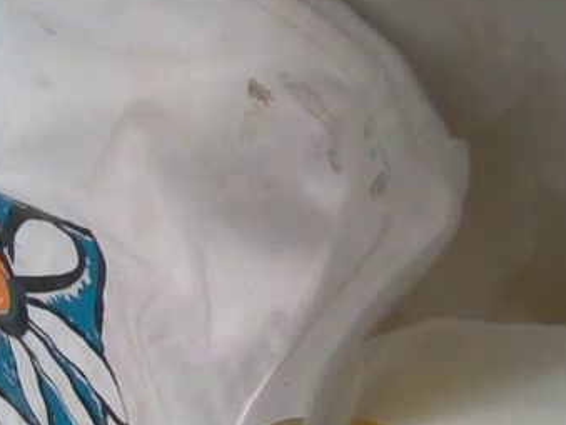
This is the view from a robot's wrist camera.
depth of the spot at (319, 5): 13.7 centimetres
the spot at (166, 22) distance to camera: 16.5 centimetres
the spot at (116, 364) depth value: 27.4 centimetres
